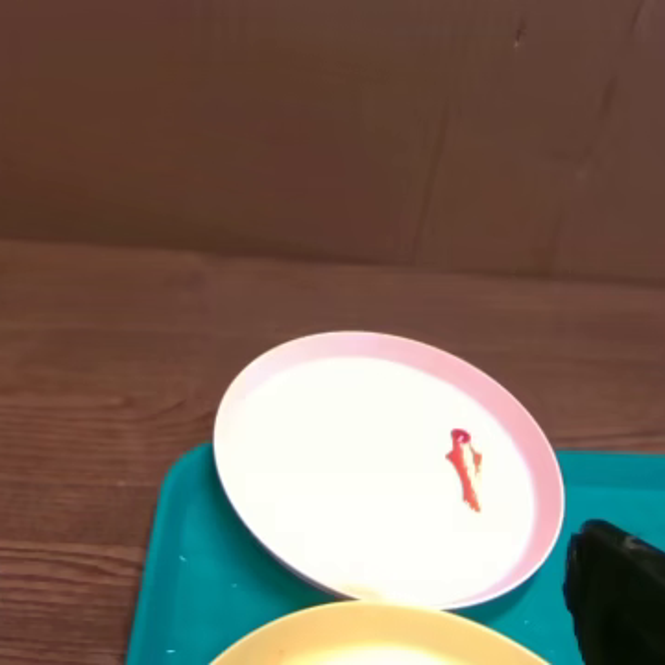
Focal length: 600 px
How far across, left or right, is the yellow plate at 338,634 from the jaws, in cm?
2.5 cm to the right
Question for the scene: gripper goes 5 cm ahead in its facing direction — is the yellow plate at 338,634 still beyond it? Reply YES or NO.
YES
